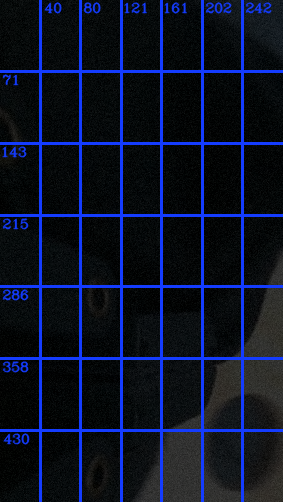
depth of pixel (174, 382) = 0.10 m.
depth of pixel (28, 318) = 0.06 m.
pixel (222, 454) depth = 0.22 m.
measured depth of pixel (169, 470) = 0.21 m.
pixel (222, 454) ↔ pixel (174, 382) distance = 0.15 m.
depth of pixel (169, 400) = 0.10 m.
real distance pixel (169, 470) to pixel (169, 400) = 0.13 m.
